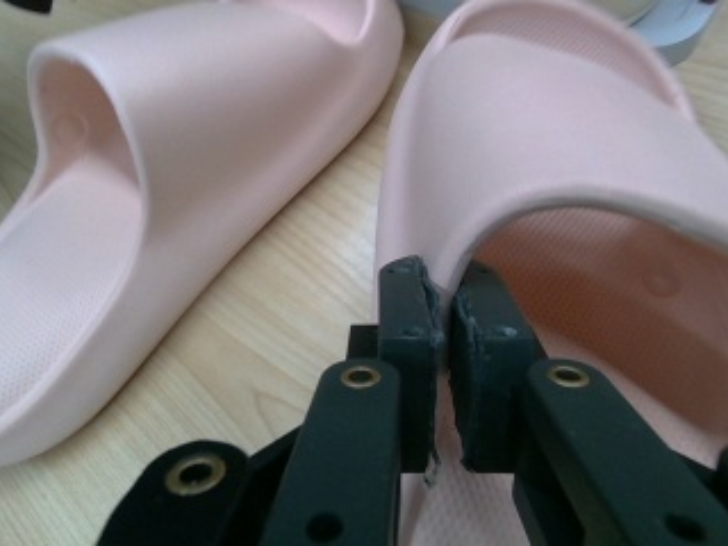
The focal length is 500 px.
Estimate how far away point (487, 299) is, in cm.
8.7
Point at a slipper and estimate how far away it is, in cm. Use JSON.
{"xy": [203, 98], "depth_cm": 16.0}
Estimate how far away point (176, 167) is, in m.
0.163
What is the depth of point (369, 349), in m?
0.088
